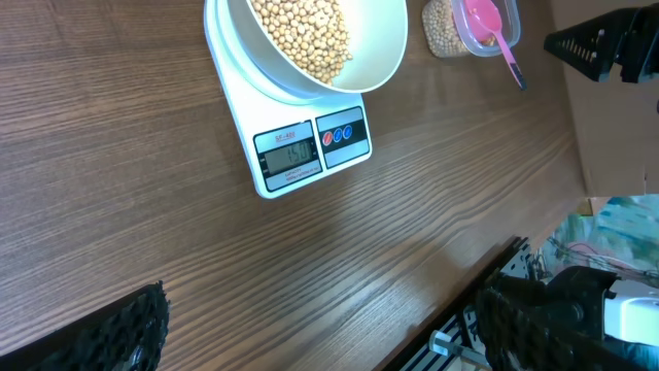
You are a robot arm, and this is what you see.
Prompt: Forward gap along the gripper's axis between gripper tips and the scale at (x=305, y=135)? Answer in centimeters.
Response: 25.1cm

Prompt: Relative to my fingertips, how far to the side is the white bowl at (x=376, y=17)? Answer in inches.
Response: right 1.8in

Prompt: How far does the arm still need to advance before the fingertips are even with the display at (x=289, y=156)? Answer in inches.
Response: 9.2in

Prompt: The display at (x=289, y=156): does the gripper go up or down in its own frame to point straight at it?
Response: down

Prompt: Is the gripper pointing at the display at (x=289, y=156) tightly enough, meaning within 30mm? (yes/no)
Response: no

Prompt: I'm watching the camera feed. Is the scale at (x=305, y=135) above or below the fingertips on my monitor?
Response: above

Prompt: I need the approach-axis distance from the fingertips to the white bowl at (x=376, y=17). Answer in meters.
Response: 0.295m

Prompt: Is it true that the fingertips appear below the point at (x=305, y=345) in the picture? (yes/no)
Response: no

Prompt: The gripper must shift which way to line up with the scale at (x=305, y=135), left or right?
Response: left

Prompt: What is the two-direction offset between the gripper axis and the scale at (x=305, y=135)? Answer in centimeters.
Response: left 2.5cm / down 2.9cm

